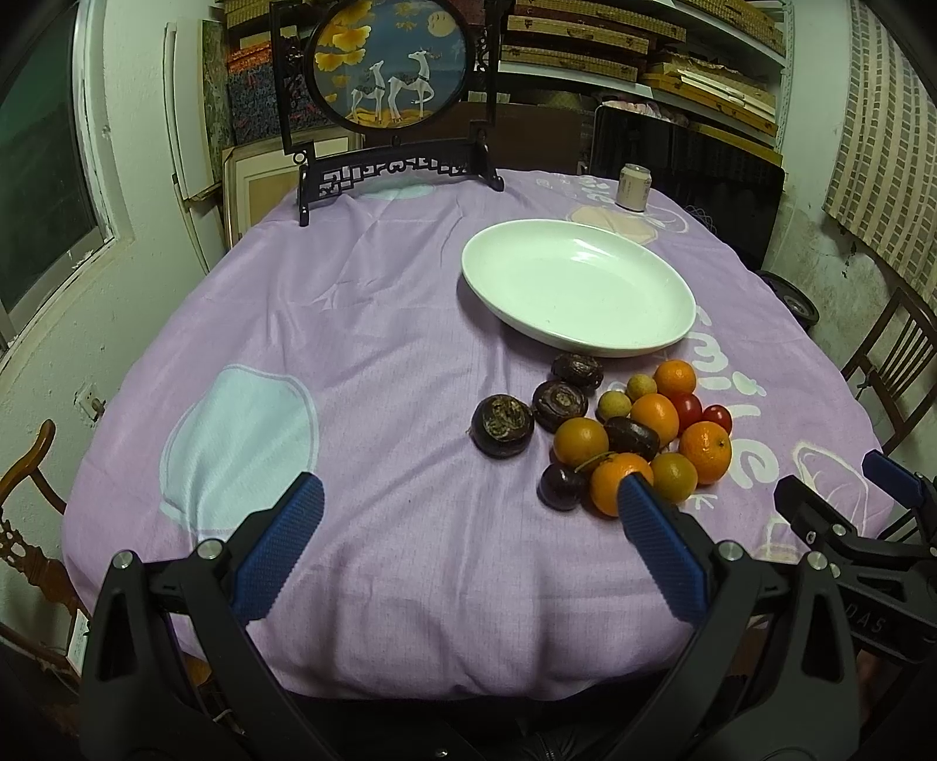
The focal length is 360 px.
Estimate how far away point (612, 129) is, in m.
1.015
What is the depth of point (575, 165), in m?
1.190
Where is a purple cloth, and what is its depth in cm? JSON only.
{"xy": [337, 347], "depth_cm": 30.2}
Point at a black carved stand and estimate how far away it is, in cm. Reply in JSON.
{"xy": [457, 157], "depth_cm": 63.3}
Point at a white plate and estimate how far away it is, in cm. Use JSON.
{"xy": [574, 286], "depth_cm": 37.9}
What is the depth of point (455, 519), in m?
0.198
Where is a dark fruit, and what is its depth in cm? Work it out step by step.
Pixel: (502, 421)
Opposite edges: (488, 454), (516, 398)
Span in pixels = √((516 - 488)² + (454 - 398)²) = 63 px
Actual span ≈ 4.1 cm
Distance = focal length · actual span / span in pixels = 360 · 4.1 / 63 = 23.4 cm
